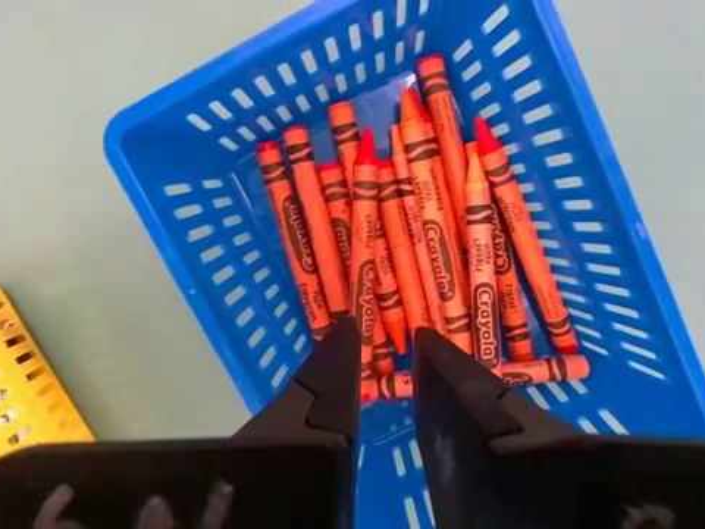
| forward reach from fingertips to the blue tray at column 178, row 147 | 4.7 centimeters |
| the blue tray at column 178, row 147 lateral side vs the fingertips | left |
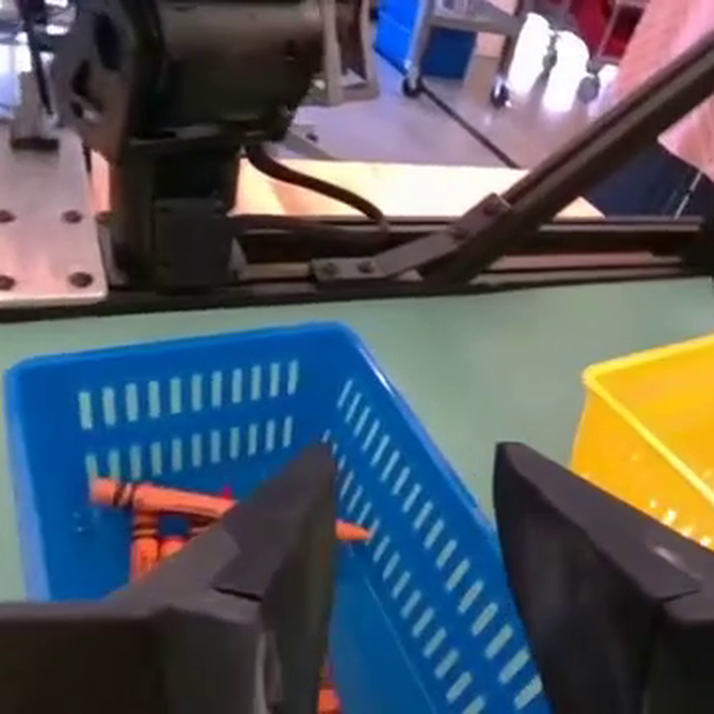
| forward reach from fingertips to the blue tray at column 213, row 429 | 10.4 centimeters |
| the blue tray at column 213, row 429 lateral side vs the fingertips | left |
